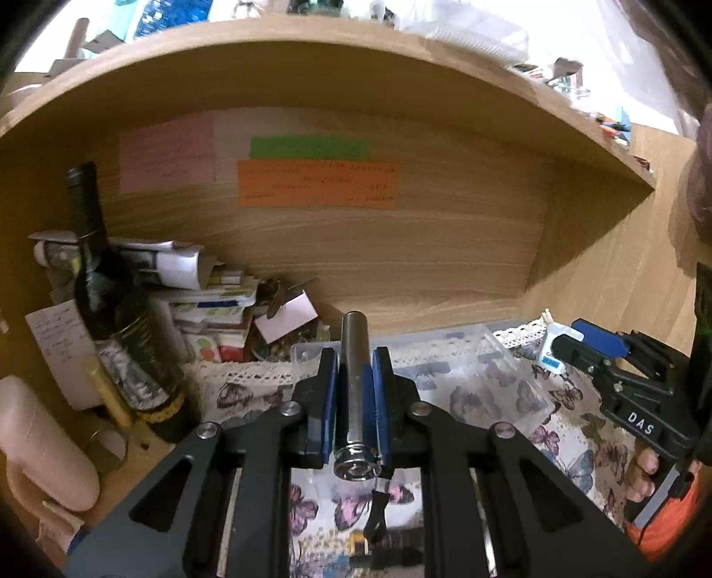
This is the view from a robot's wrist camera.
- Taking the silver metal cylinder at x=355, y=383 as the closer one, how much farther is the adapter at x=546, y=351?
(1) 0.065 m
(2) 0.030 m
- 1
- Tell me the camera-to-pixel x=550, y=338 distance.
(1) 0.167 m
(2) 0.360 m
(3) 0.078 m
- 1
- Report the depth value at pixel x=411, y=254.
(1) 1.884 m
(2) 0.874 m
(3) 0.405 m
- 3
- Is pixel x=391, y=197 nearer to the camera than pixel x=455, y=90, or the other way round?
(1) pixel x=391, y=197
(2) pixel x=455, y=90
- 2
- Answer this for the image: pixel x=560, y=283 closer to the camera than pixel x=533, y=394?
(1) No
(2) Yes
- 1
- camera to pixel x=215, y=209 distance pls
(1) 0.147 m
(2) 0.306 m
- 2
